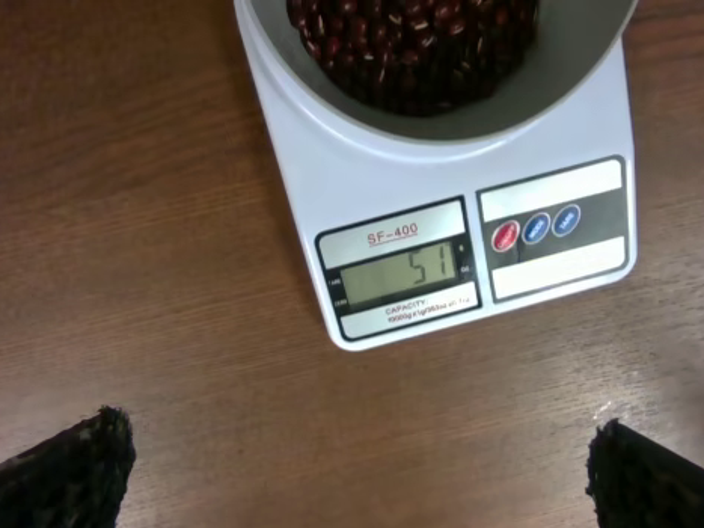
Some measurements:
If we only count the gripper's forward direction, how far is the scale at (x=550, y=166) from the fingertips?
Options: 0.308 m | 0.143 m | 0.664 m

0.143 m

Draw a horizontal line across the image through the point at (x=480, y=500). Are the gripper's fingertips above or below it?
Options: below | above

above

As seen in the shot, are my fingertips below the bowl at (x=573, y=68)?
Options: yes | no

yes

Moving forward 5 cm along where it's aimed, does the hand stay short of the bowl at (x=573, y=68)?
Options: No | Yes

Yes

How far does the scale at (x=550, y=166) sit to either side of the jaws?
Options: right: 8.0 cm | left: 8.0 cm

right: 8.0 cm

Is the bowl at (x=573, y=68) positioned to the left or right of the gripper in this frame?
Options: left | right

right

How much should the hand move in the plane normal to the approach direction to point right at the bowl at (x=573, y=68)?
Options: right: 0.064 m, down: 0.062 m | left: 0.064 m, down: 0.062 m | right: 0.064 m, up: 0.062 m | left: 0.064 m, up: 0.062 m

right: 0.064 m, up: 0.062 m

